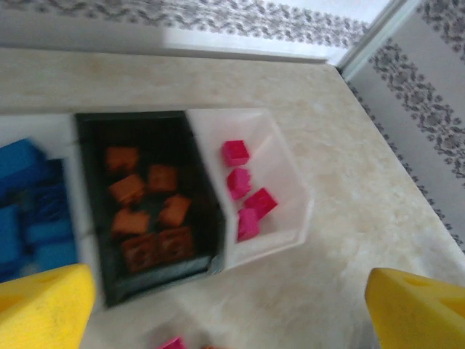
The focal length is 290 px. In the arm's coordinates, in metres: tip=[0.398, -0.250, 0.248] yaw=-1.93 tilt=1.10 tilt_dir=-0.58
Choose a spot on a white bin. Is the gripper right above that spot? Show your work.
White bin: at (288, 156)
Where the gripper would land: (130, 337)
Offset right in the picture ~ 0.143 m
Offset up in the picture ~ 0.201 m
Picture right, in the arm's axes = (cos(yaw), sin(yaw)) = (cos(-1.93), sin(-1.93)) = (-0.352, -0.936)
Picture up, in the arm's axes = (-sin(yaw), cos(yaw)) = (0.936, -0.352)
Move = offset right * picture right + offset up * picture up = 0.143 * (-0.352, -0.936) + 0.201 * (0.936, -0.352) = (0.138, -0.205) m
Goal = tip + move = (0.398, -0.250) + (0.138, -0.205) = (0.536, -0.455) m
Length of the move = sqrt(0.138**2 + (-0.205)**2) = 0.247 m
Lined up (within 0.02 m)? 0.247 >= 0.02, so no
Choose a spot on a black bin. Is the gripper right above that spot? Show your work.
Black bin: at (86, 189)
Where the gripper would land: (130, 337)
Offset right in the picture ~ -0.069 m
Offset up in the picture ~ 0.103 m
Picture right, in the arm's axes = (cos(yaw), sin(yaw)) = (cos(-1.93), sin(-1.93)) = (-0.352, -0.936)
Picture up, in the arm's axes = (-sin(yaw), cos(yaw)) = (0.936, -0.352)
Move = offset right * picture right + offset up * picture up = -0.069 * (-0.352, -0.936) + 0.103 * (0.936, -0.352) = (0.121, 0.028) m
Goal = tip + move = (0.398, -0.250) + (0.121, 0.028) = (0.519, -0.222) m
Length of the move = sqrt(0.121**2 + 0.028**2) = 0.124 m
Lined up (within 0.02 m)? 0.124 >= 0.02, so no
